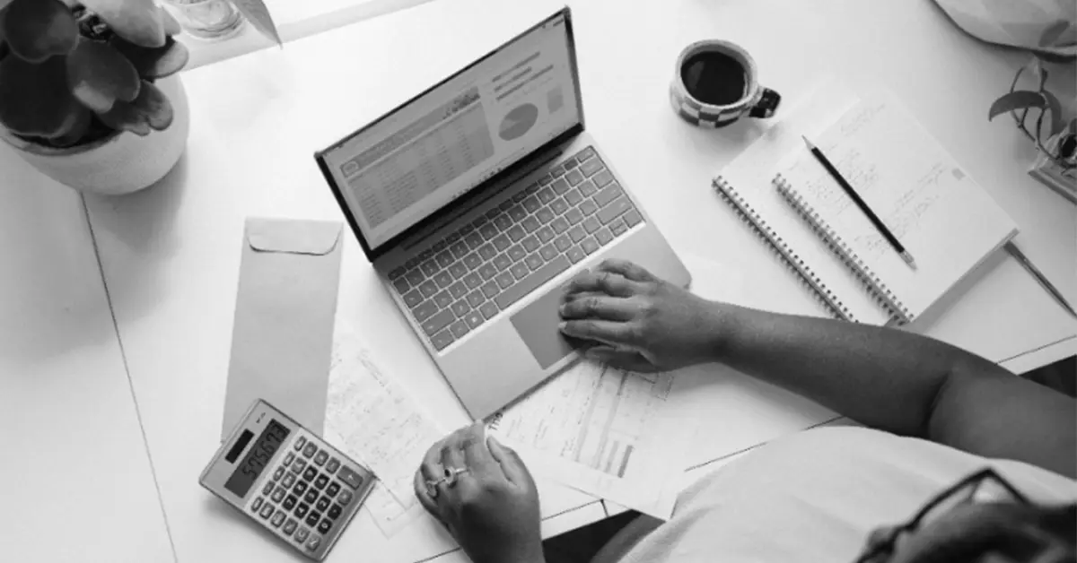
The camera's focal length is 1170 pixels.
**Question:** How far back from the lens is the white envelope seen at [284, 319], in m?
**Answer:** The depth of the white envelope seen at [284, 319] is 1.197m.

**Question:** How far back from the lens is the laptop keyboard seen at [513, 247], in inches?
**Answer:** The camera sees the laptop keyboard seen at [513, 247] at a depth of 48.0in.

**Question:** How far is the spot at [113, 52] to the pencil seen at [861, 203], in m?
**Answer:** The straight-line distance between the spot at [113, 52] and the pencil seen at [861, 203] is 0.754m.

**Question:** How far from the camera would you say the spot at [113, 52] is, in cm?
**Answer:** Looking through the camera, the spot at [113, 52] is about 103.7cm away.

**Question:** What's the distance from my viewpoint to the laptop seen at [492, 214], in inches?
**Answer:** The depth of the laptop seen at [492, 214] is 48.2in.

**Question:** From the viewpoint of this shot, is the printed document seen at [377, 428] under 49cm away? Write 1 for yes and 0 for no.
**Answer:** 0

